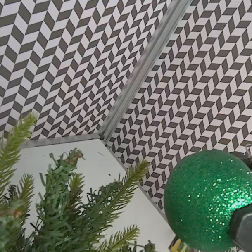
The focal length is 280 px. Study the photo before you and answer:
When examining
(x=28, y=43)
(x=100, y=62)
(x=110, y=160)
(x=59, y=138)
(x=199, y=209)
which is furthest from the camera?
(x=110, y=160)

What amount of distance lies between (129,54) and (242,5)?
1.027 ft

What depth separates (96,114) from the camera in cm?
87.8

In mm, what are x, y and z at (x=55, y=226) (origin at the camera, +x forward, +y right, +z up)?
(164, -40, -55)

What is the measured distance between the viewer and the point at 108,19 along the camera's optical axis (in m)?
0.661

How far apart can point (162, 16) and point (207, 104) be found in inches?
10.05

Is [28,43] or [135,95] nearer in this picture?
[28,43]

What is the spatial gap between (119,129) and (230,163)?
31.09 inches

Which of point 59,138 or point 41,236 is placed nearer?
point 41,236

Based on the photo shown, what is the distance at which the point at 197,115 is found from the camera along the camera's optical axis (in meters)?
0.769

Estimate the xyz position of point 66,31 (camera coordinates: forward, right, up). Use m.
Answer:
(0.607, -0.112, 0.175)

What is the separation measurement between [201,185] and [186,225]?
2.2 cm

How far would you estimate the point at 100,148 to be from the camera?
36.76 inches

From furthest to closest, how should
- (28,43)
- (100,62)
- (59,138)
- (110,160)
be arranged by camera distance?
(110,160)
(59,138)
(100,62)
(28,43)

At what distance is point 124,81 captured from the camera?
33.77 inches

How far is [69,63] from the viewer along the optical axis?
2.193ft

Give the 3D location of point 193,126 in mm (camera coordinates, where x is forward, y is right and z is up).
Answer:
(778, 198, -3)

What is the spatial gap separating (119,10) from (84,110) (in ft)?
0.929

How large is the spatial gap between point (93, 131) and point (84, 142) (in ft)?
0.171

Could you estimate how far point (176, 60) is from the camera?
0.792 metres

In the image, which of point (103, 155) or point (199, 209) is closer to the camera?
point (199, 209)

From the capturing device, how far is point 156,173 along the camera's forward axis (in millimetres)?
859

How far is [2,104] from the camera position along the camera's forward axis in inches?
24.73
